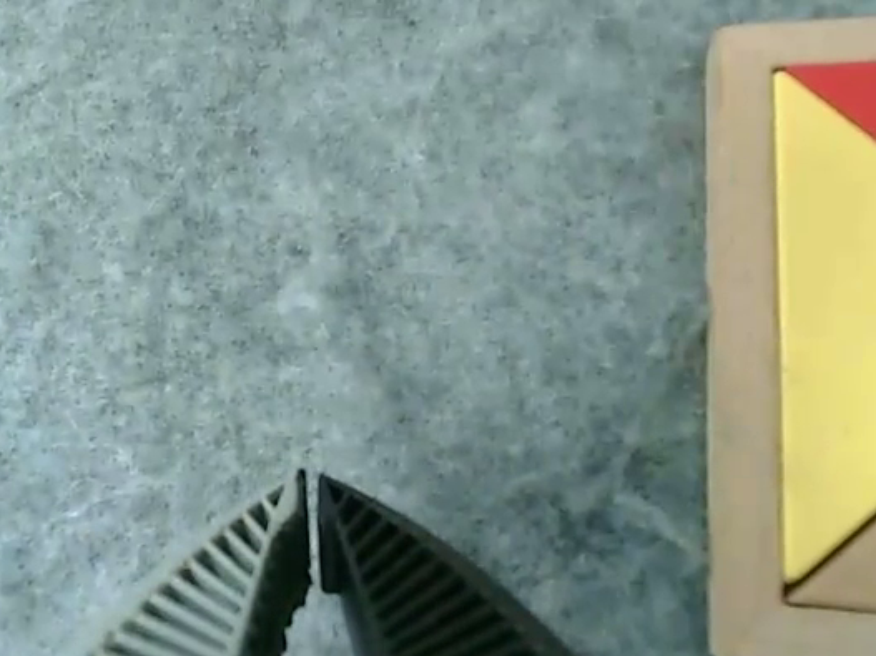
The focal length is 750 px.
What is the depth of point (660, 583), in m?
0.138
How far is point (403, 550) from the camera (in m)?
0.110
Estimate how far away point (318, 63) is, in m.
0.174
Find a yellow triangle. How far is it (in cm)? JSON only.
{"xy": [843, 191], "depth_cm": 13.7}
